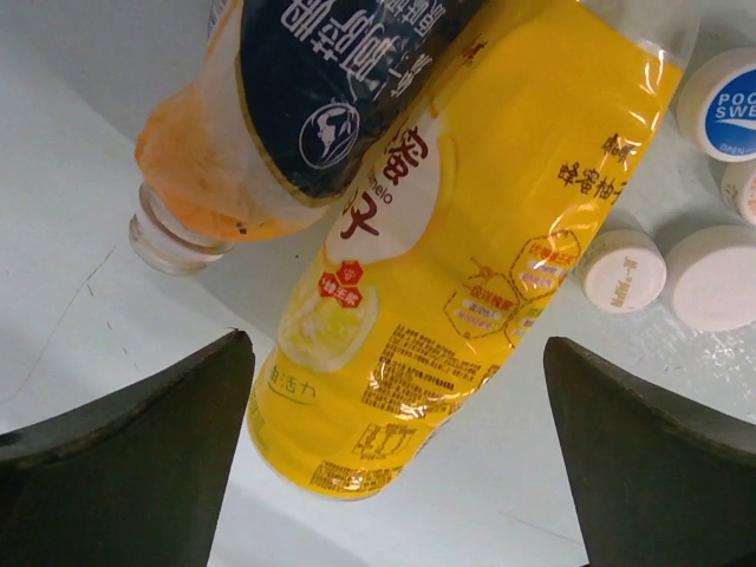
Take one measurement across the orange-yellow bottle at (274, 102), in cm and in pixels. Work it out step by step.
Real size ≈ 4.2 cm
Endpoints: (207, 53), (359, 163)
Size in the image = √((359 − 207)² + (163 − 53)²) = 188 px
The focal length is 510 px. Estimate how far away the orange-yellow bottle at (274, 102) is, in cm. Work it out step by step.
Depth = focal length × real size ÷ size in the image = 510 × 4.2 ÷ 188 = 11.4 cm
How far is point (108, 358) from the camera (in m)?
0.249
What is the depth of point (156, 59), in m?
0.167
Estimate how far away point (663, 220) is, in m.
0.180
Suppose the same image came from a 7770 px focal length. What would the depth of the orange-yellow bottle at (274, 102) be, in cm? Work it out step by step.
Depth = focal length × real size ÷ size in the image = 7770 × 4.2 ÷ 188 = 173.6 cm
